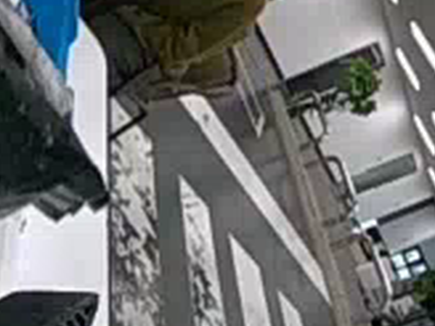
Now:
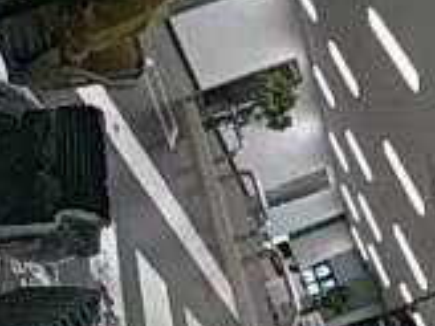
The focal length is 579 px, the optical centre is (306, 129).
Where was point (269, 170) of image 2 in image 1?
[355, 156]
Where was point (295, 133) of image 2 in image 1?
[380, 118]
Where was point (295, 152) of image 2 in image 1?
[381, 136]
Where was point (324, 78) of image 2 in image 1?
[408, 60]
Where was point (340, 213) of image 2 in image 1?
[429, 197]
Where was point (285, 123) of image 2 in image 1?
[369, 107]
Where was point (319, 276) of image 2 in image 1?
[410, 261]
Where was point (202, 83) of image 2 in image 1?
[286, 72]
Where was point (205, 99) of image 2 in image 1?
[289, 88]
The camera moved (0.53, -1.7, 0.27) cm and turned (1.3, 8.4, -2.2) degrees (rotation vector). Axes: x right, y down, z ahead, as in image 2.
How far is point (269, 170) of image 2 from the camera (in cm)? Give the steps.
Match in image 1: (355, 156)
Lens distortion: small
Corrected for the turn = (355, 156) rotated by (-1.3, -8.4, 2.2) degrees = (269, 169)
Disparity in y = 169 − 170 = -1 px, too small to triangulate
Depth ≈ 806.9 cm
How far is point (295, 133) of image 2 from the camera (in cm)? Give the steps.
Match in image 1: (380, 118)
Lens distortion: small
Corrected for the turn = (380, 118) rotated by (-1.3, -8.4, 2.2) degrees = (295, 132)
Disparity in y = 132 − 133 = -1 px, too small to triangulate
Depth ≈ 804.8 cm
